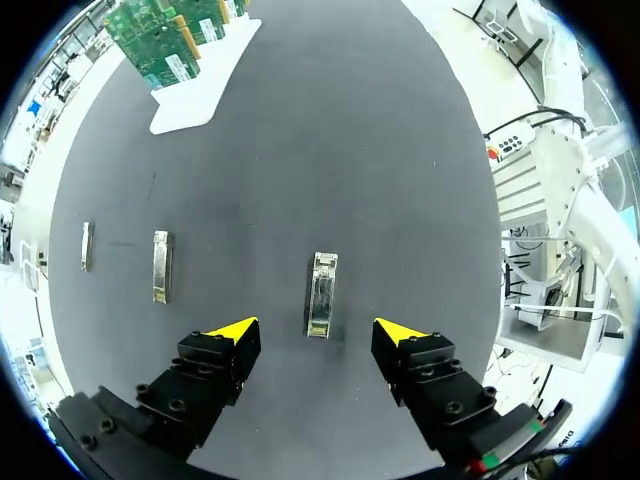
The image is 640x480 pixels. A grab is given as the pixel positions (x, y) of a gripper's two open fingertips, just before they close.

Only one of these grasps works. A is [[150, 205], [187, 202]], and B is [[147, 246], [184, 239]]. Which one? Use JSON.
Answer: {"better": "B", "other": "misses"}

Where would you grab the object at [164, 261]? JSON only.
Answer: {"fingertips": [[142, 262], [187, 268]]}

